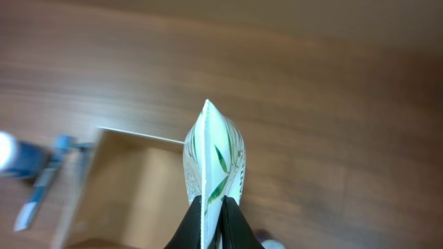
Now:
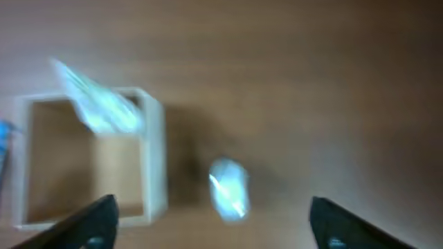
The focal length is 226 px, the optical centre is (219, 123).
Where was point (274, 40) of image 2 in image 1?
[335, 133]
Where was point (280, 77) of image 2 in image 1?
[336, 169]
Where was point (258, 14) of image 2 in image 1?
[324, 106]
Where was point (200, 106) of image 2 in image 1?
[252, 176]
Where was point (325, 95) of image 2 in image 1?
[379, 200]
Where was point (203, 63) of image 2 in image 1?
[264, 137]
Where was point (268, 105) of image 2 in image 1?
[319, 194]
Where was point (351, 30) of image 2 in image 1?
[414, 143]
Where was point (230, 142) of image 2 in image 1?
[274, 221]
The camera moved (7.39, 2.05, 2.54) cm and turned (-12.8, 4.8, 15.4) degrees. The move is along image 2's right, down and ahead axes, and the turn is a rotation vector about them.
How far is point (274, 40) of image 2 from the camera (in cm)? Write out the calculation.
In image 1: (335, 133)
Lens distortion: small
With the camera's turn undone = (335, 133) rotated by (12.8, -4.8, -15.4) degrees = (307, 55)
Disparity in x = 307 - 274 = 33 px
Pixels from centre = 307 - 219 = 88 px
Depth = (focal length × move right - pixels from centre × move ahead) / disparity = (226 × 7.39 - 88 × 2.54) / 33 = (1670.14 - 223.52) / 33 = 1446.62 / 33 = 43.8 cm
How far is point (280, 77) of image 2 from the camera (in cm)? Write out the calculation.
In image 1: (336, 169)
Lens distortion: small
With the camera's turn undone = (336, 169) rotated by (12.8, -4.8, -15.4) degrees = (314, 89)
Disparity in x = 314 - 280 = 34 px
Pixels from centre = 314 - 219 = 95 px
Depth = (focal length × move right - pixels from centre × move ahead) / disparity = (226 × 7.39 - 95 × 2.54) / 34 = (1670.14 - 241.3) / 34 = 1428.84 / 34 = 42.0 cm
